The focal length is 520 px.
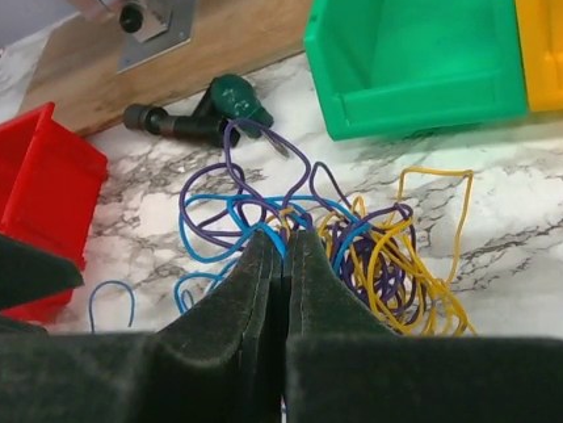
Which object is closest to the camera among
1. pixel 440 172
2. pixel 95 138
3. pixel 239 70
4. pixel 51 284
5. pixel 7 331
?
pixel 7 331

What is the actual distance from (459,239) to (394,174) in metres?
0.064

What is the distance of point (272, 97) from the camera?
1.388ft

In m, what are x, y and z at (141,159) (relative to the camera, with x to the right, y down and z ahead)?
(-0.128, -0.048, 0.478)

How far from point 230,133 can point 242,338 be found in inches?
13.61

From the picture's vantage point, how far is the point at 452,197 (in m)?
0.299

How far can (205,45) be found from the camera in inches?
19.17

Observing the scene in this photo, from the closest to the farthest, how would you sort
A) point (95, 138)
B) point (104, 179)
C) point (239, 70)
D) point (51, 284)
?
point (51, 284)
point (239, 70)
point (104, 179)
point (95, 138)

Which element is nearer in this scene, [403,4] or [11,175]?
[403,4]

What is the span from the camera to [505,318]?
0.836 ft

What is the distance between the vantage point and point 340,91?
1.057ft

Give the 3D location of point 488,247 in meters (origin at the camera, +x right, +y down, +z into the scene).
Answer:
(0.112, 0.019, 0.275)

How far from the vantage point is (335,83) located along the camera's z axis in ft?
1.036

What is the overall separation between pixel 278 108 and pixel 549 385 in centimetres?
39.3

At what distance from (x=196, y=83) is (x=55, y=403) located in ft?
1.506

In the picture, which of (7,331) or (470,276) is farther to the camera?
(470,276)

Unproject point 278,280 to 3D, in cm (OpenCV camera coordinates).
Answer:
(0.0, 1.4, 10.5)

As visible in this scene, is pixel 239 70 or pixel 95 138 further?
pixel 95 138

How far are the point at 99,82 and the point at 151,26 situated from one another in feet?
0.292

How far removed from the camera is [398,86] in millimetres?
296

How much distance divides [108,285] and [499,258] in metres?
0.297

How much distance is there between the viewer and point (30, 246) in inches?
10.13

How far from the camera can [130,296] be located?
403 millimetres
